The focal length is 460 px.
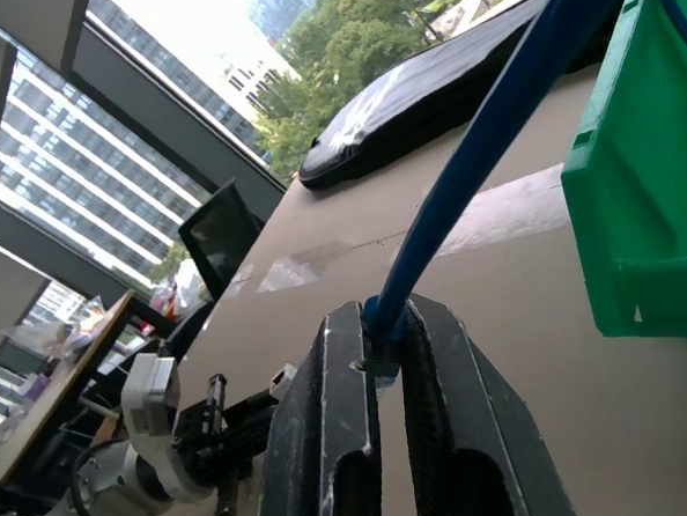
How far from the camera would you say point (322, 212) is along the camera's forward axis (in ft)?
1.96

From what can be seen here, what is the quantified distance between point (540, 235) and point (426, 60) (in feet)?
1.40

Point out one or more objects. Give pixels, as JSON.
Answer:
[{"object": "cable", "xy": [482, 146]}]

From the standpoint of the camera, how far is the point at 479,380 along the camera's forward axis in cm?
7.0

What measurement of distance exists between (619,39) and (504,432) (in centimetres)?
21.7

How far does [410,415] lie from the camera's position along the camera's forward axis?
0.08m

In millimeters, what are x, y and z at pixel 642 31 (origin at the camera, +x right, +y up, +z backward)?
(136, 103, -209)

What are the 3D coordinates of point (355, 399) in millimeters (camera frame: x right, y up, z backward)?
(2, -21, -67)

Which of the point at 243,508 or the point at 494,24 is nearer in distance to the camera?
the point at 243,508

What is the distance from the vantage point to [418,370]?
0.07m

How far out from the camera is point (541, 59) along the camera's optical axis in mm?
57

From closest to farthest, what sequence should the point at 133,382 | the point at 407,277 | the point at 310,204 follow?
1. the point at 407,277
2. the point at 133,382
3. the point at 310,204

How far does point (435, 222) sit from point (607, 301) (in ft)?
0.43

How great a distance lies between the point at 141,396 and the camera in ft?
0.97

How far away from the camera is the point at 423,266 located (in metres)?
0.07

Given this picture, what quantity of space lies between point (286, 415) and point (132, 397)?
272 mm

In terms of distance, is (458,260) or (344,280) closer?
(458,260)

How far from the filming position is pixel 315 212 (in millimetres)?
619
